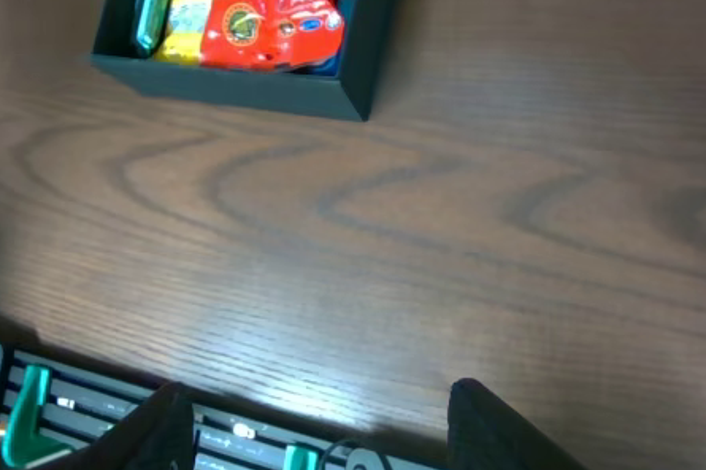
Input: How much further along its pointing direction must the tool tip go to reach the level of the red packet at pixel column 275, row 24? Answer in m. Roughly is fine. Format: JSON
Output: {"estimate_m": 0.31}
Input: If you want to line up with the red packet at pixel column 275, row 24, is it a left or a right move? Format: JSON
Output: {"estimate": "left"}
